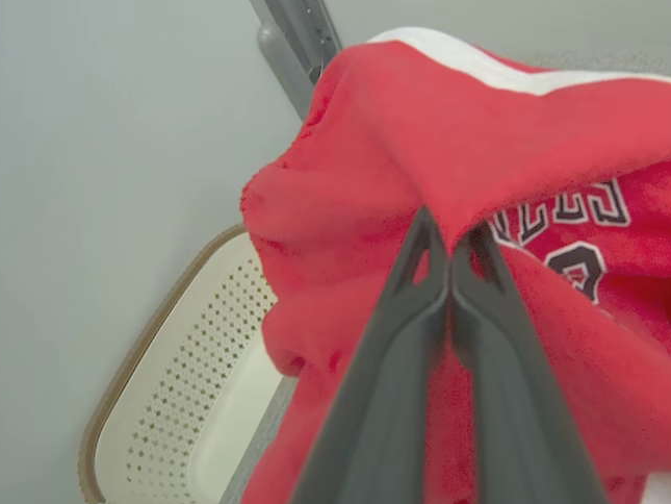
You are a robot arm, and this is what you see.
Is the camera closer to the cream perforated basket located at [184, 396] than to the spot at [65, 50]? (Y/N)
N.
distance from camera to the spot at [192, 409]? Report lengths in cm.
The spot at [192, 409] sits about 58.9 centimetres away.
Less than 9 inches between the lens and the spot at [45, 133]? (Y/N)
N.
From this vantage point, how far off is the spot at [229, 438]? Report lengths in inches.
Approximately 23.0 inches.
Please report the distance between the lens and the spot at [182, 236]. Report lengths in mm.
I'd estimate 596 millimetres.
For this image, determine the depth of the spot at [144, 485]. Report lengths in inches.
It's roughly 20.2 inches from the lens.
